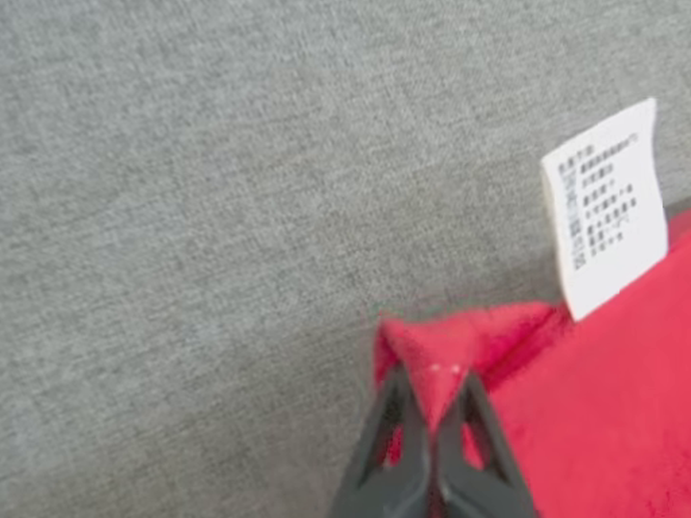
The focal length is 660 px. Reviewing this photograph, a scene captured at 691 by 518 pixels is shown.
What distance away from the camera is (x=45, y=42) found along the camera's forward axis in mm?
139

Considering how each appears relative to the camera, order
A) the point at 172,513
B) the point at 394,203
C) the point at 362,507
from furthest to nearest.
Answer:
1. the point at 394,203
2. the point at 172,513
3. the point at 362,507

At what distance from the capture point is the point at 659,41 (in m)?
0.174

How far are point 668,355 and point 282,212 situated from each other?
0.094 meters

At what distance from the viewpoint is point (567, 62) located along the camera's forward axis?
165 mm

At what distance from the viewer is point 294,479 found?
0.132 metres

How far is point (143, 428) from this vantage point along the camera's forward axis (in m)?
0.128

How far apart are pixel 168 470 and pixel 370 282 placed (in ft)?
0.175

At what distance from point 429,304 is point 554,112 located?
2.34 inches

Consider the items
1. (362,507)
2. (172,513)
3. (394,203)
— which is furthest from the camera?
(394,203)

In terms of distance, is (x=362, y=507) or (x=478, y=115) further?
(x=478, y=115)

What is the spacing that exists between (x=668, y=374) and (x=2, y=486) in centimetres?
13.7

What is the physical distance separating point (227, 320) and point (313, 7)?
0.237ft

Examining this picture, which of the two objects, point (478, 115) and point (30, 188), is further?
point (478, 115)

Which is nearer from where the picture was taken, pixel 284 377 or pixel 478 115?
pixel 284 377

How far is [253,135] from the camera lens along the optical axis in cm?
14.3

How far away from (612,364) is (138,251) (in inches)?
4.01

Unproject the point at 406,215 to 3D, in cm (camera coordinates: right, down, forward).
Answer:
(1.4, -0.9, 14.7)

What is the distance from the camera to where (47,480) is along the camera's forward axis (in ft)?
0.405

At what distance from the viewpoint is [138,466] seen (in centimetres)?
12.7

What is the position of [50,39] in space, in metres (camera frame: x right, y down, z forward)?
(-0.057, -0.042, 0.139)

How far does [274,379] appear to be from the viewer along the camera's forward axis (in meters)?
0.135

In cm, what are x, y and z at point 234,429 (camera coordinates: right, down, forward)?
(-2.1, 3.3, 13.1)
